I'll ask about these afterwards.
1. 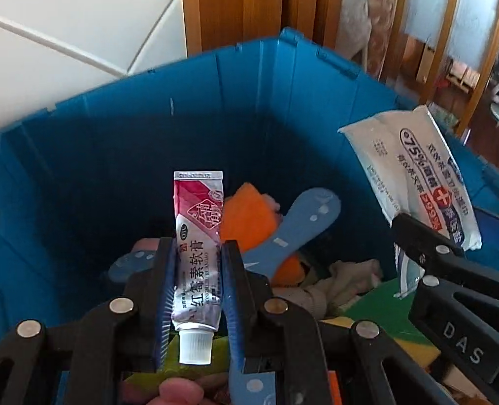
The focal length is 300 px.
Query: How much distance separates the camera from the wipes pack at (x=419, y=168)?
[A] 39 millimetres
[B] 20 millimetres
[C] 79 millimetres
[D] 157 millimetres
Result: D
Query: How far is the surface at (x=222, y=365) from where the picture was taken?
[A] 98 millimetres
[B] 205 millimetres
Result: B
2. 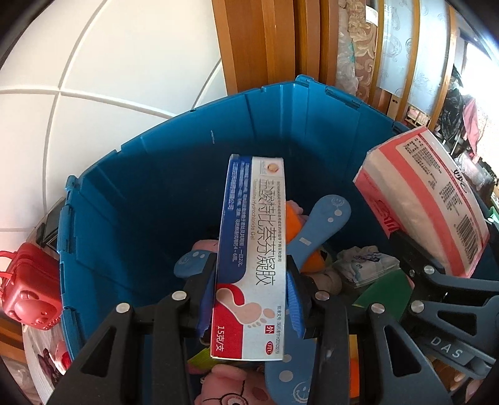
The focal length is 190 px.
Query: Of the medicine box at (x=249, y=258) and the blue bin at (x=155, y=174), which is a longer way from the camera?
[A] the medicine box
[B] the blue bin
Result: B
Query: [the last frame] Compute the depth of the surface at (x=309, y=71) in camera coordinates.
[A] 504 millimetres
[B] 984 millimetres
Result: A
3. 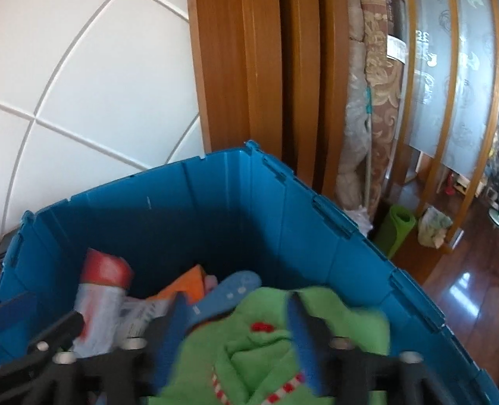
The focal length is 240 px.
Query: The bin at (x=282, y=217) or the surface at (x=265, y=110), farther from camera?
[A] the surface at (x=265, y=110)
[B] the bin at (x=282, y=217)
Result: A
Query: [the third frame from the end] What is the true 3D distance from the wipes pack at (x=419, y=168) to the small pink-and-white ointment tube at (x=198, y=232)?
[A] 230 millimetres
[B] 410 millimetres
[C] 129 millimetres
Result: C
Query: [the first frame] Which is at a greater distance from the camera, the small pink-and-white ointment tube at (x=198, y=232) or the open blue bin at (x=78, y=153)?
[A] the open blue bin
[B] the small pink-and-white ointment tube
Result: A
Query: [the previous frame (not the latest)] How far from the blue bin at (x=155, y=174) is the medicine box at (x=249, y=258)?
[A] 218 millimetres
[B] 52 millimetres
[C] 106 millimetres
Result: A
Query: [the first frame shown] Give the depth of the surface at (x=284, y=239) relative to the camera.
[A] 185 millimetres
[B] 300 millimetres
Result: B
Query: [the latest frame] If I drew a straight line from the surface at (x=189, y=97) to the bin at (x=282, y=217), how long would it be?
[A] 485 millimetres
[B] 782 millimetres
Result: A
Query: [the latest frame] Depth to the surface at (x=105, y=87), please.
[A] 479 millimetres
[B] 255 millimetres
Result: A
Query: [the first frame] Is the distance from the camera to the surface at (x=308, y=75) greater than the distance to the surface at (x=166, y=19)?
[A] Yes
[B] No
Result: B
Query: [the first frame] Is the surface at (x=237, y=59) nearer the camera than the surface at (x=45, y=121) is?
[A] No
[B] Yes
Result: A
